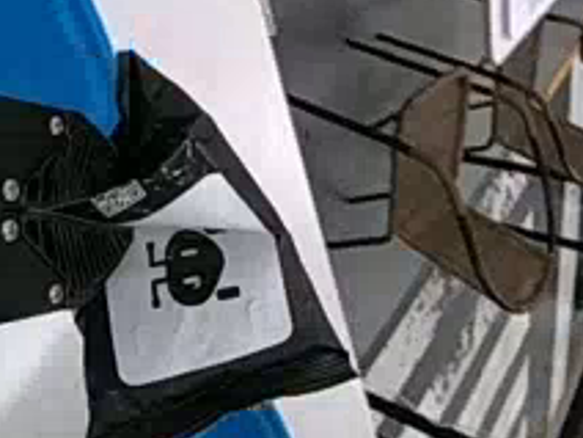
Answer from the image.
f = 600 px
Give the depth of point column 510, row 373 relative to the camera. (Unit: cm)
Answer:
Point column 510, row 373 is at a depth of 481 cm.
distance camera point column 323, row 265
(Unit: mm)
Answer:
The camera sees point column 323, row 265 at a depth of 629 mm.
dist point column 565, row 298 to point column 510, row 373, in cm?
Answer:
As the crow flies, point column 565, row 298 to point column 510, row 373 is 152 cm.
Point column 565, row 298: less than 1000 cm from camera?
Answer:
Yes.
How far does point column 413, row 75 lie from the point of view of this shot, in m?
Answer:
Along the camera's viewing axis, point column 413, row 75 is 2.33 m out.
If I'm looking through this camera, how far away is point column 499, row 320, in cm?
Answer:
In camera coordinates, point column 499, row 320 has a depth of 418 cm.
